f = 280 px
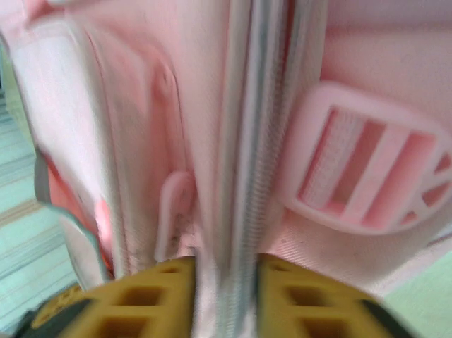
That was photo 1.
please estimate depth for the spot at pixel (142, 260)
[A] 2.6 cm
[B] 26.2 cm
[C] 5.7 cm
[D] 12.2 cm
D
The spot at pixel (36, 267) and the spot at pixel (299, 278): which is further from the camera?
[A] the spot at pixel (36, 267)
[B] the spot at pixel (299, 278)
A
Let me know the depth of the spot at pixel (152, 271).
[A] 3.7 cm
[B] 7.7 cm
B
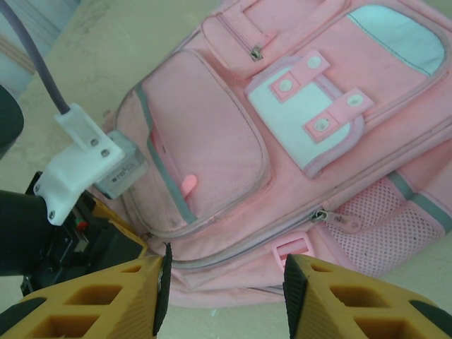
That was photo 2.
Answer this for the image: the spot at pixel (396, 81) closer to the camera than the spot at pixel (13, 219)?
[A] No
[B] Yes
A
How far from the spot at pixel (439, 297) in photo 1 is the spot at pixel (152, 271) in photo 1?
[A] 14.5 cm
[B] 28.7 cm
A
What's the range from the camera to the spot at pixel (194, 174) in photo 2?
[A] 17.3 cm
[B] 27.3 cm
B
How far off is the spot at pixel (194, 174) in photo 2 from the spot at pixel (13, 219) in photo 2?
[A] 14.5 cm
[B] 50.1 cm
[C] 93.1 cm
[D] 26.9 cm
A
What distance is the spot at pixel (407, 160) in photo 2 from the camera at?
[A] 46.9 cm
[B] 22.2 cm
B
